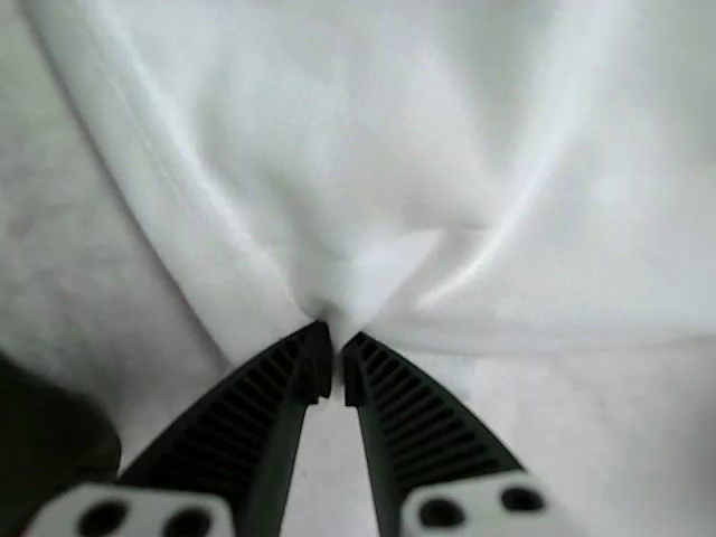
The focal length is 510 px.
Query: How far into the scene is the white shirt seen at column 369, row 169, counting from the camera? Reply in plain English.
Result: It's roughly 11.3 cm from the lens.
Query: Looking at this photo, is the spot at pixel column 214, row 464 farther from the camera than the spot at pixel column 238, row 169?
Result: No
Query: How far does the spot at pixel column 248, row 167 lie from the point of view of this shot? Reply in plain English.
Result: The spot at pixel column 248, row 167 sits about 10.7 cm away.
Query: Does the spot at pixel column 675, row 341 sit beyond the 30 cm mark from the camera?
Result: No
Query: What distance separates the spot at pixel column 465, row 56 from the camera? Reply in plain English.
Result: Roughly 10.3 cm.
Query: Find the distance between the spot at pixel column 20, row 185 and the camera. Reply in plain English.
Result: It's about 10.9 cm away.
Query: How far away does the spot at pixel column 223, row 36 sit from the point where this was shot? Reply in plain English.
Result: Maybe 9.9 cm.
